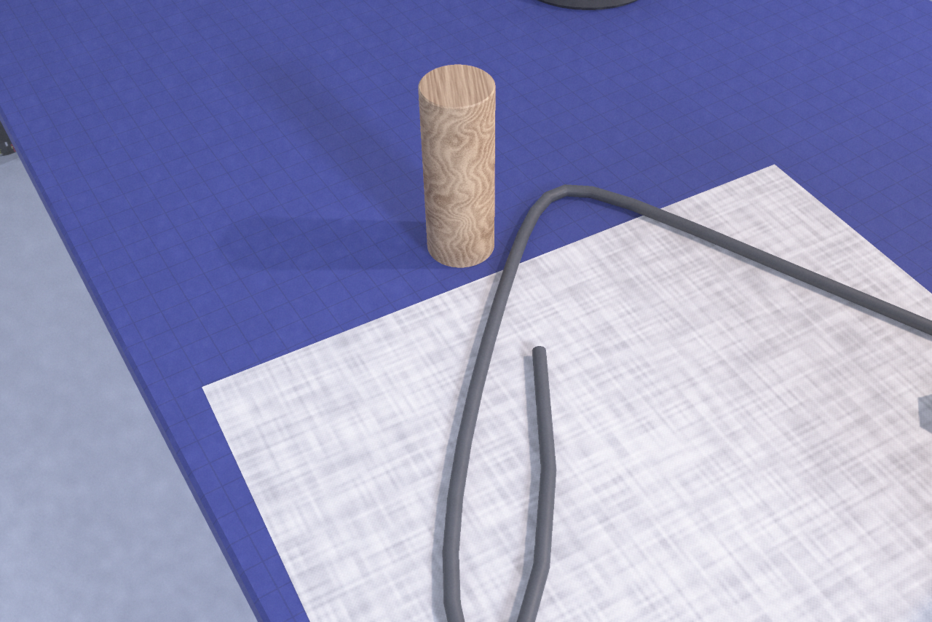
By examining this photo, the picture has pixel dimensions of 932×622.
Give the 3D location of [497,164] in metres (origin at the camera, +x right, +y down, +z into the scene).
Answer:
(0.016, -0.076, 0.528)

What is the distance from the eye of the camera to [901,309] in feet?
1.454

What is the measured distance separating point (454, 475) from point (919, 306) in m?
0.226

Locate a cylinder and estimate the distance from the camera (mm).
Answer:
(458, 163), 430 mm

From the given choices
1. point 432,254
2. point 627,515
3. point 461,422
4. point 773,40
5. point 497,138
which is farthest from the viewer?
point 773,40

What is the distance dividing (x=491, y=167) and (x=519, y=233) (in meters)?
0.049

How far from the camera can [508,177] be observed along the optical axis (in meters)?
0.520

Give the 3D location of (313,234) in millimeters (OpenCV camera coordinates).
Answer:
(-74, -37, 492)

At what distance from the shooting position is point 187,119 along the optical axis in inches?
22.04

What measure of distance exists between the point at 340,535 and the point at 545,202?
7.96 inches

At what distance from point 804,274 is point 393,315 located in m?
0.187

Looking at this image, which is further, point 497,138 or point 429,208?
point 497,138

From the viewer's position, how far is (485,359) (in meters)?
0.427

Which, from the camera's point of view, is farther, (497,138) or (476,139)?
(497,138)

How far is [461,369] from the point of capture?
431 mm

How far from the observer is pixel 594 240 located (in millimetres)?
486

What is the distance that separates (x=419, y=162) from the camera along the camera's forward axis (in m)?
0.530

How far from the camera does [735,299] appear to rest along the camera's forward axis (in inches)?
17.99
